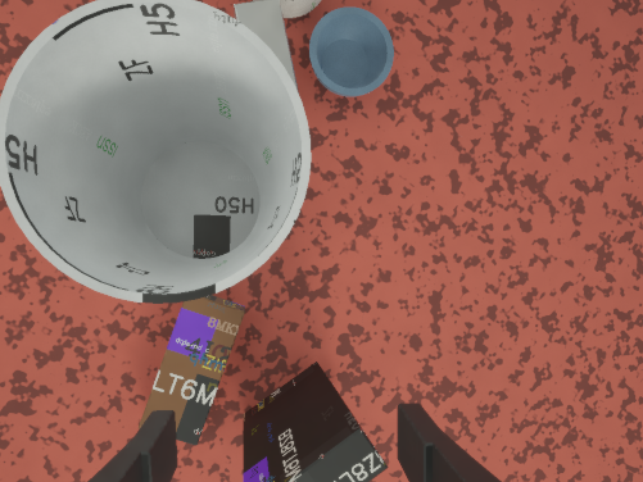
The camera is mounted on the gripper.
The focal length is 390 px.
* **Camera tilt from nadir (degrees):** 11°
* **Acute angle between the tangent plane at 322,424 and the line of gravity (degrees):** 0°
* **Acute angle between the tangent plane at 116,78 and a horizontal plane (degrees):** 86°
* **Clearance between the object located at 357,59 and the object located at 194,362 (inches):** 5.5 in
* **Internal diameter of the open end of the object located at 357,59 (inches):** 1.7 in
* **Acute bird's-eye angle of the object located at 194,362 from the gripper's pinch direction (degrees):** 69°
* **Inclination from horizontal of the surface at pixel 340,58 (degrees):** 0°
